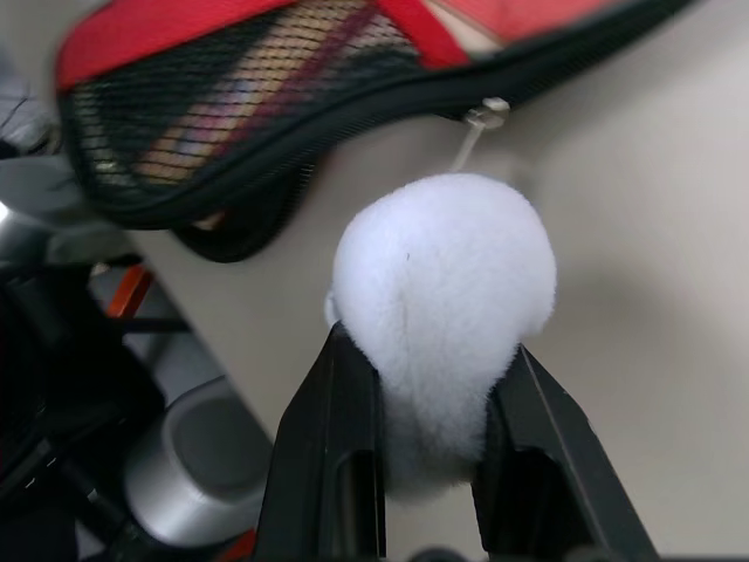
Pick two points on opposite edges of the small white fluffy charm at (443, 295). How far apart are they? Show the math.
Real size ≈ 3.7 cm
Edge pixels: (405, 186), (485, 414)
Apparent size = sqrt((485 - 405)^2 + (414 - 186)^2) = 242 px
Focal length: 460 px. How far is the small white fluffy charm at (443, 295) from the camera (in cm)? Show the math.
Depth = focal length * real size / apparent size = 460 * 3.7 / 242 = 7.0 cm
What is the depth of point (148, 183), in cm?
15.5
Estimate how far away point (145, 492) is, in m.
0.286
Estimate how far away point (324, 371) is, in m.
0.070
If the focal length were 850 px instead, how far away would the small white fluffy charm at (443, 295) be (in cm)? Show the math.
Depth = focal length * real size / apparent size = 850 * 3.7 / 242 = 13.0 cm
